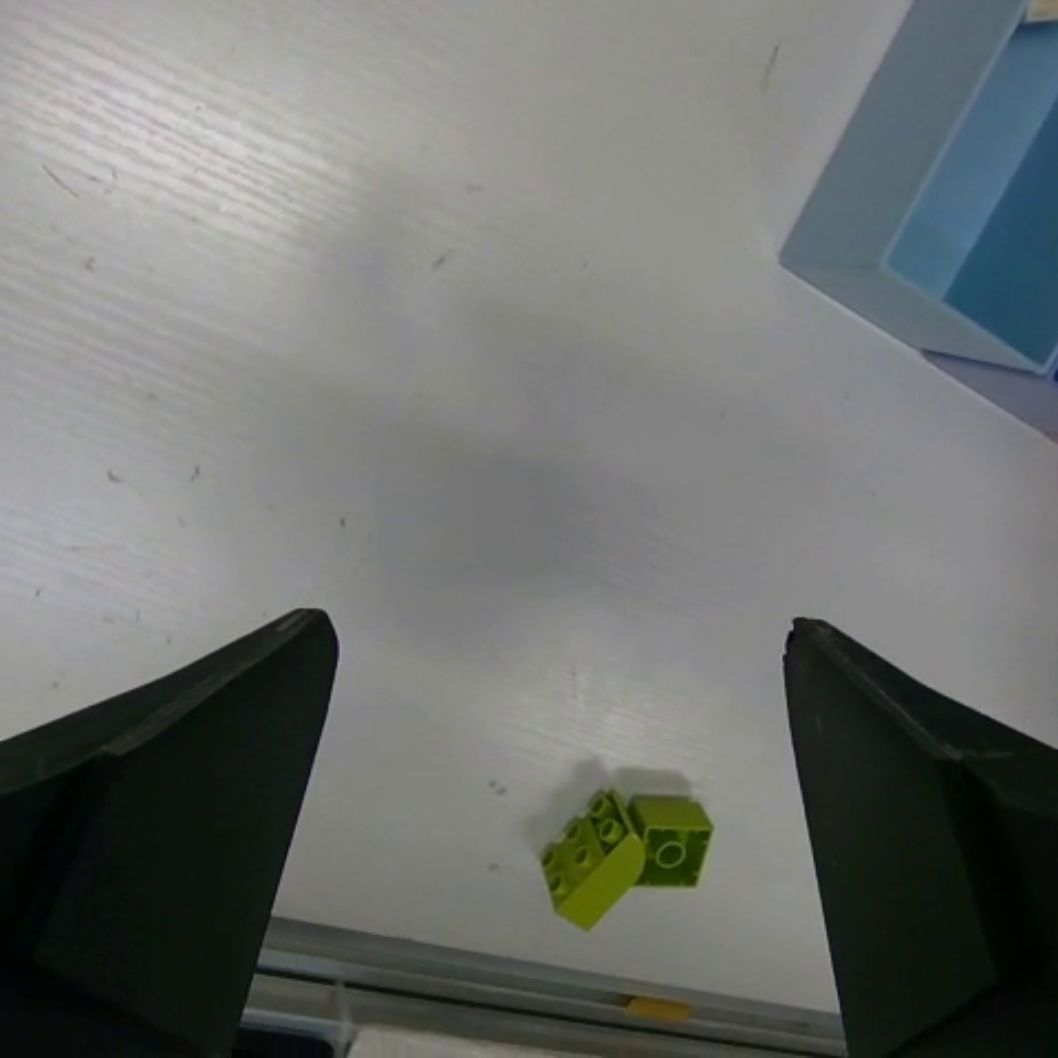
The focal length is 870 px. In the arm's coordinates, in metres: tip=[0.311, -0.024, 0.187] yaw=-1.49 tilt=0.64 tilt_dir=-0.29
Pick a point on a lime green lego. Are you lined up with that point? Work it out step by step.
Lime green lego: pixel (591, 865)
Going straight down, the gripper lands at: (442, 447)
Gap right in the image ≈ 0.051 m
Gap up in the image ≈ -0.170 m
Image right, in the arm's axes = (cos(yaw), sin(yaw)) = (cos(-1.49), sin(-1.49)) = (0.081, -0.997)
Image up, in the arm's axes = (-sin(yaw), cos(yaw)) = (0.997, 0.081)
Move = gap right · image right + gap up · image up = 0.051 · (0.081, -0.997) + (-0.170) · (0.997, 0.081) = (-0.165, -0.065) m
Goal = tip + move = (0.311, -0.024) + (-0.165, -0.065) = (0.146, -0.089) m
Distance to move = √((-0.165)² + (-0.065)²) = 0.177 m
Lined up (within 0.02 m)? 0.177 ≥ 0.02, so no
